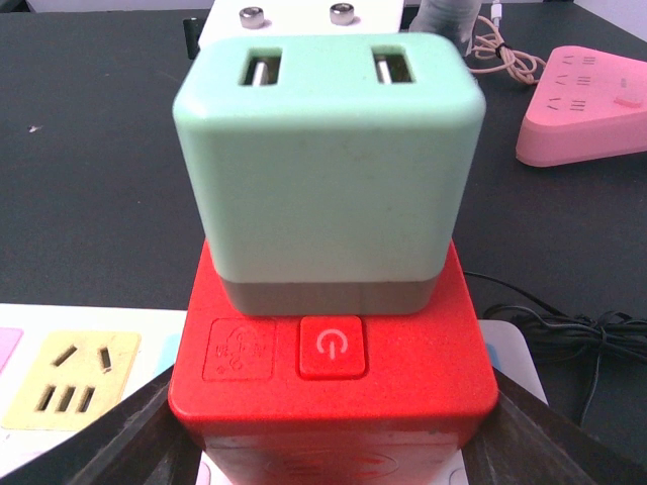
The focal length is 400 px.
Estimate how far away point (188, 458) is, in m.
0.081
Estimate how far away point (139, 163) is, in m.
0.256
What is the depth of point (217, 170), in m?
0.053
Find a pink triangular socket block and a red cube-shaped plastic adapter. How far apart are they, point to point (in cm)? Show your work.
Pink triangular socket block: pixel (587, 110), depth ≈ 25.0 cm
Red cube-shaped plastic adapter: pixel (349, 399), depth ≈ 6.8 cm
Difference in the image plane ≈ 20.0 cm
Depth difference = 25.0 − 6.8 = 18.2 cm
Total distance = √(difference in the image plane² + depth difference²) = √(20.0² + 18.2²) = 27.0 cm
